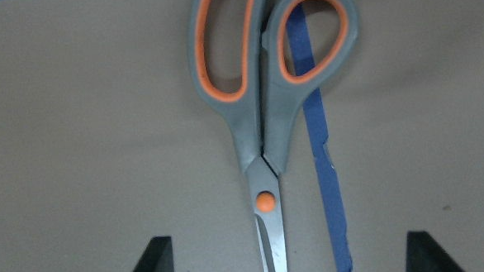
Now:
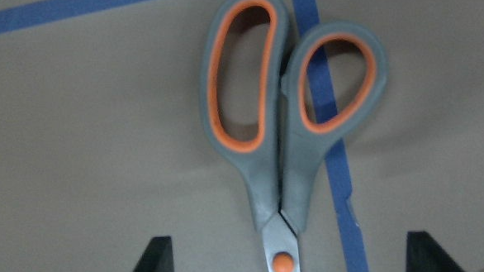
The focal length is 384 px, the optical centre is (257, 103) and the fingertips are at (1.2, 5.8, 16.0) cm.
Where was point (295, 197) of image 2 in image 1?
[276, 142]
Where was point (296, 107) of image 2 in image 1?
[275, 60]
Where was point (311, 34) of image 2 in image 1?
out of view
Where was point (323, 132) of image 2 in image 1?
[300, 83]
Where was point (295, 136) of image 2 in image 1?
[275, 87]
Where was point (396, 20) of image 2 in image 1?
out of view
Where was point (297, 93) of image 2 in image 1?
[277, 47]
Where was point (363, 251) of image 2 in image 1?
[338, 191]
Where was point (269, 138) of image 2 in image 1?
[252, 89]
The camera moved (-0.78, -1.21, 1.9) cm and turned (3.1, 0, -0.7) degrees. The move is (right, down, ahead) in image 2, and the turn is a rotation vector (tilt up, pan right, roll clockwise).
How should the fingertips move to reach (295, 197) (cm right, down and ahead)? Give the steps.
Same point in image 1: (276, 142)
Lens distortion: small
Corrected for the turn = (276, 142) rotated by (-3.1, 0, 0.7) degrees = (276, 163)
Shift in y = 163 − 197 = -34 px
Pixels from centre = 163 − 103 = 60 px
Depth = (focal length × move down − pixels from centre × move ahead) ÷ shift = (384 × (-1.21) − 60 × 1.9) ÷ (-34) = (-464.64 − 114) ÷ (-34) = -578.64 ÷ (-34) = 17.0 cm
Right of the camera = (x − centre x) × depth ÷ focal length = (295 − 257) × 17.0 ÷ 384 = 1.7 cm
Down from the camera = (y − centre y) × depth ÷ focal length = (197 − 103) × 17.0 ÷ 384 = 4.2 cm
Offset = (right, down, depth) − fingertips = (1.7, 4.2, 17.0) − (1.2, 5.8, 16.0) = (0.5, -1.6, 1.0) cm
Would closing now pinch that exact spot? maybe
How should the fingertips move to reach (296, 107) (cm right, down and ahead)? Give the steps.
Same point in image 1: (275, 60)
Lens distortion: small
Corrected for the turn = (275, 60) rotated by (-3.1, 0, 0.7) degrees = (275, 81)
Shift in y = 81 − 107 = -26 px
Pixels from centre = 81 − 103 = -22 px
Depth = (focal length × move down − pixels from centre × move ahead) ÷ shift = (384 × (-1.21) − (-22) × 1.9) ÷ (-26) = (-464.64 − (-41.8)) ÷ (-26) = -422.84 ÷ (-26) = 16.3 cm
Right of the camera = (x − centre x) × depth ÷ focal length = (296 − 257) × 16.3 ÷ 384 = 1.7 cm
Down from the camera = (y − centre y) × depth ÷ focal length = (107 − 103) × 16.3 ÷ 384 = 0.2 cm
Offset = (right, down, depth) − fingertips = (1.7, 0.2, 16.3) − (1.2, 5.8, 16.0) = (0.5, -5.6, 0.3) cm
Would closing now pinch that exact spot? no
